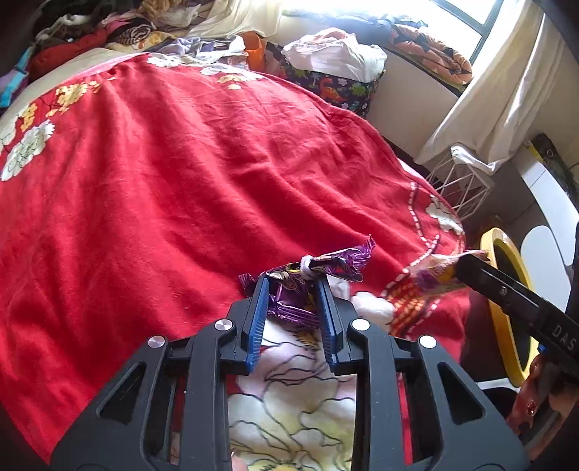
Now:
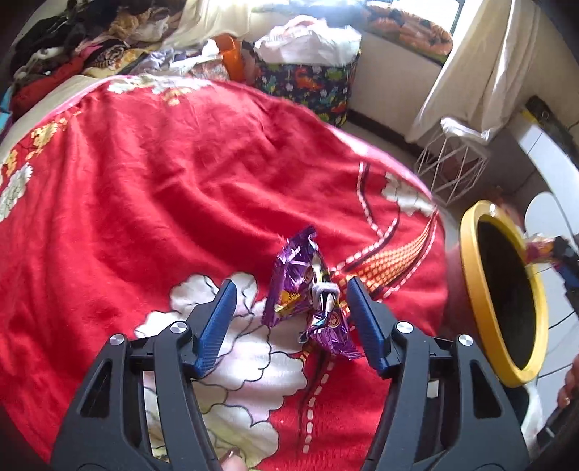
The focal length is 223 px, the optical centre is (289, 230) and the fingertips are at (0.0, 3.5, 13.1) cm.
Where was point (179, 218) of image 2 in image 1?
[266, 207]
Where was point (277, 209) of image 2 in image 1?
[360, 212]
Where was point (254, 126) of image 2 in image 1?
[324, 128]
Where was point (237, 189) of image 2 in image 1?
[319, 187]
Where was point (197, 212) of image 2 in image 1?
[292, 203]
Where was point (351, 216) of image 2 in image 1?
[406, 227]
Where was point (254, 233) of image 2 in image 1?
[351, 233]
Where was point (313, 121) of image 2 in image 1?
[376, 136]
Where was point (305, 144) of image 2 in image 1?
[370, 156]
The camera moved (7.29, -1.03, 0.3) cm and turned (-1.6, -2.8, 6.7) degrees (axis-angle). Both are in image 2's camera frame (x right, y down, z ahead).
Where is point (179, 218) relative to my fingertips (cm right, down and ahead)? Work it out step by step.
Same point in image 1: (266, 207)
Lens distortion: too large to triangulate
Estimated depth ≈ 15.0 cm
Right of the camera ≈ -8.1 cm
Down from the camera ≈ -0.9 cm
Offset = (right, down, depth) - fingertips = (-8.1, -0.9, 15.0) - (0.0, 3.5, 13.1) = (-8.1, -4.4, 1.9) cm
Between the fingers? no
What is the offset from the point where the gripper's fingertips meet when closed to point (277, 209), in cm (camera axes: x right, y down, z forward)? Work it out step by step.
Same point in image 1: (360, 212)
Lens distortion: small
Corrected for the turn = (360, 212) rotated by (1.6, 2.8, -6.7) degrees = (369, 196)
Parallax in x = 369 - 277 = 92 px
Pixels from centre = 369 - 289 = 80 px
Depth = (focal length · move right - pixels from centre · move ahead) / parallax = (223 · 7.29 - 80 · 0.3) / 92 = (1625.67 - 24) / 92 = 1601.67 / 92 = 17.4 cm
Right of the camera = (x - centre x) · depth / focal length = (277 - 289) · 17.4 / 223 = -0.9 cm
Down from the camera = (y - centre y) · depth / focal length = (209 - 230) · 17.4 / 223 = -1.6 cm
Offset = (right, down, depth) - fingertips = (-0.9, -1.6, 17.4) - (0.0, 3.5, 13.1) = (-0.9, -5.1, 4.3) cm
Between the fingers? no
